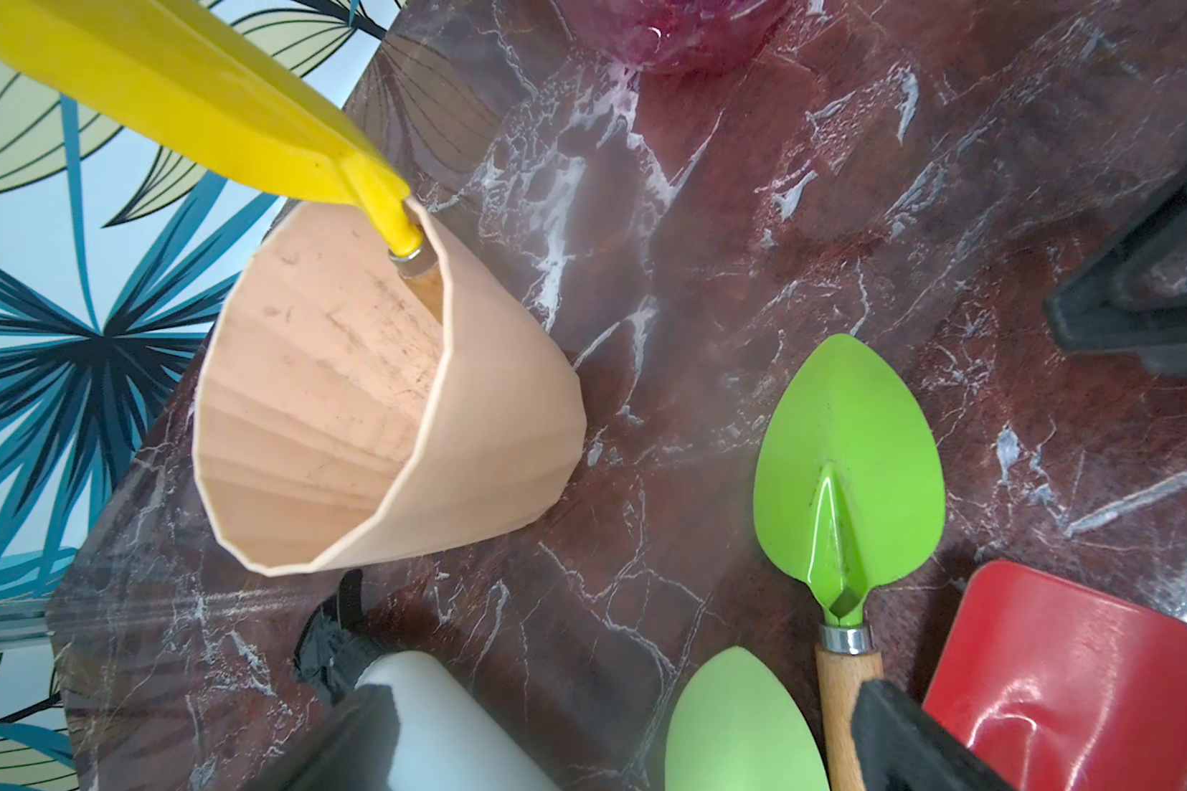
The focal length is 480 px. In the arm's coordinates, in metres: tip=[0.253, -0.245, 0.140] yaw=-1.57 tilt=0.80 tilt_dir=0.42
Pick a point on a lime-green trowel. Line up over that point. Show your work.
Lime-green trowel: at (747, 760)
Spot straight below the gripper: (739, 620)
Offset right in the picture ≈ 0.001 m
Offset up in the picture ≈ -0.051 m
Picture right, in the arm's axes = (cos(yaw), sin(yaw)) = (cos(-1.57), sin(-1.57)) = (0.001, -1.000)
Picture up, in the arm's axes = (-sin(yaw), cos(yaw)) = (1.000, 0.001)
Move = offset right * picture right + offset up * picture up = 0.001 * (0.001, -1.000) + (-0.051) * (1.000, 0.001) = (-0.051, -0.001) m
Goal = tip + move = (0.253, -0.245) + (-0.051, -0.001) = (0.202, -0.246) m
Length of the move = sqrt((-0.051)^2 + (-0.001)^2) = 0.051 m
Lined up before moving (within 0.02 m)? 0.051 >= 0.02, so no
